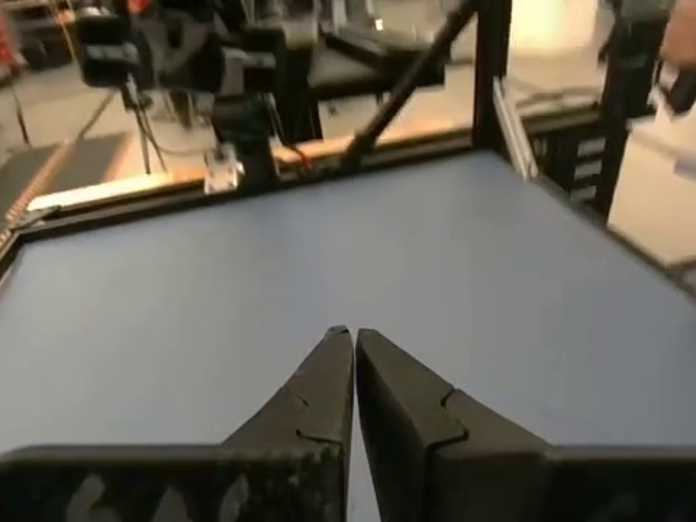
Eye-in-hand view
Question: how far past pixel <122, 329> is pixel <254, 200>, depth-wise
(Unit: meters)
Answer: approximately 0.192 metres

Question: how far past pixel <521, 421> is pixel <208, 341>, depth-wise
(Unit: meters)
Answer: approximately 0.101 metres

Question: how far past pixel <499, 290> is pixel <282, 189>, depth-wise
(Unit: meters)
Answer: approximately 0.226 metres

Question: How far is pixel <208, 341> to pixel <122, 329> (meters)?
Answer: approximately 0.104 metres

